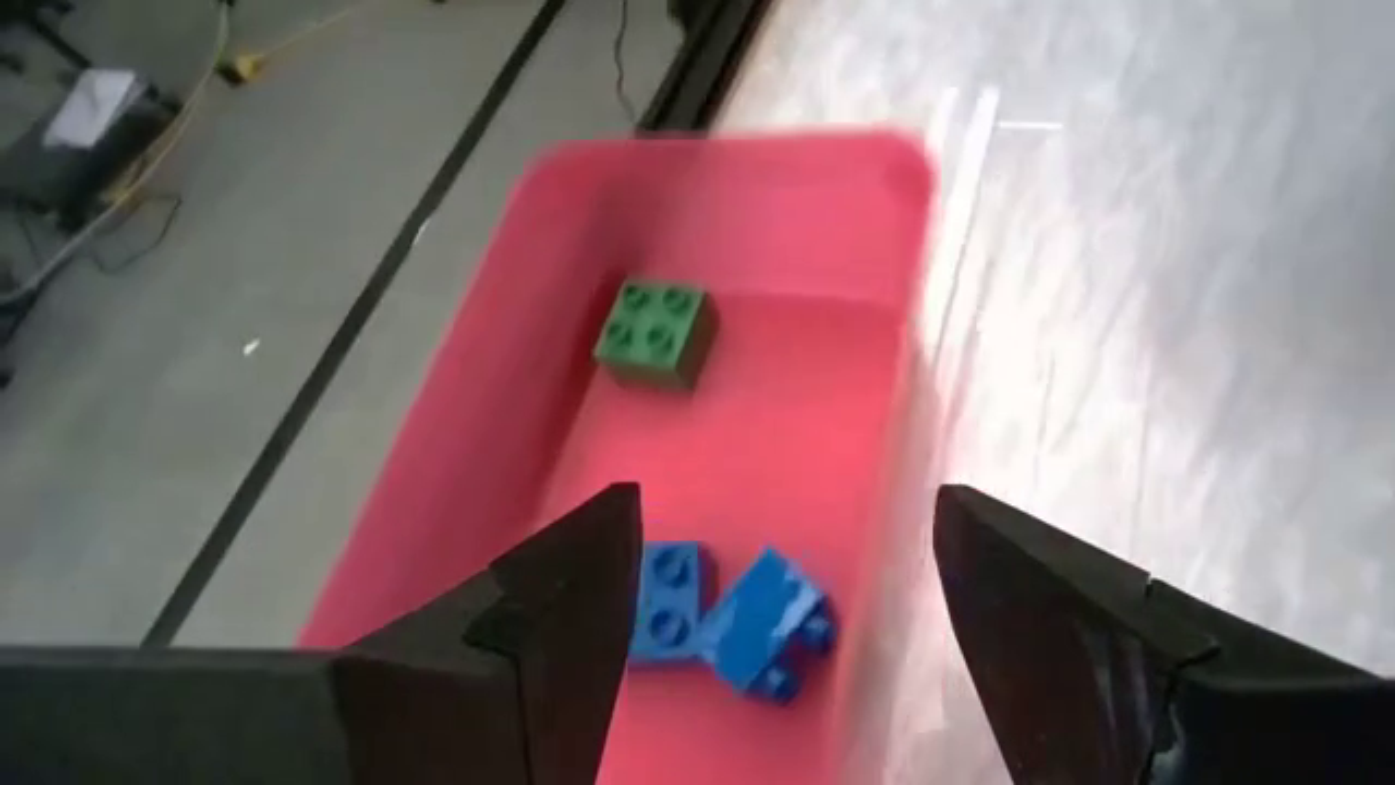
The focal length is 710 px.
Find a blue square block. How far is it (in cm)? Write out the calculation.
Position in the image: (768, 624)
Endpoints: (729, 682), (811, 582)
Size in pixels = √((811 − 729)² + (682 − 582)²) = 129 px
Real size ≈ 3.1 cm
Distance = focal length × real size / size in pixels = 710 × 3.1 / 129 = 17.1 cm
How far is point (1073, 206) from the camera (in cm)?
23.9
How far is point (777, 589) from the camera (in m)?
0.175
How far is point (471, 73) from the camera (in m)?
1.923
